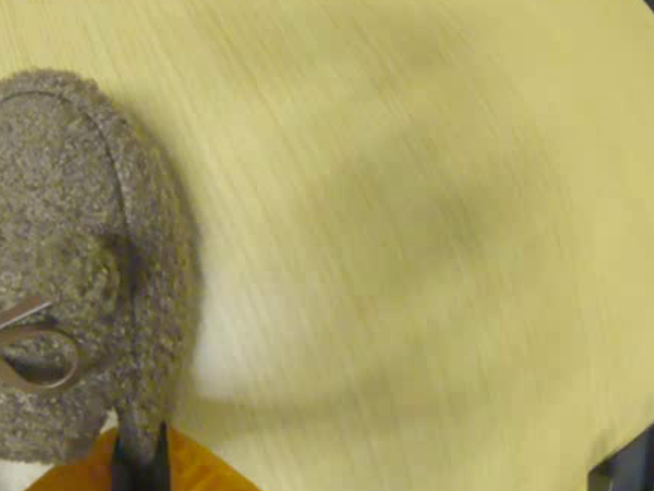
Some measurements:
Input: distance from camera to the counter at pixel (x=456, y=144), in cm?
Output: about 22.7 cm
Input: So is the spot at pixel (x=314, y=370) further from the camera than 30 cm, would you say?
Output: nope
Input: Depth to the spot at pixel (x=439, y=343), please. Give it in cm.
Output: about 20.6 cm
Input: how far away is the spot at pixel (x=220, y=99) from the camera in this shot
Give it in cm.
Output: about 20.5 cm
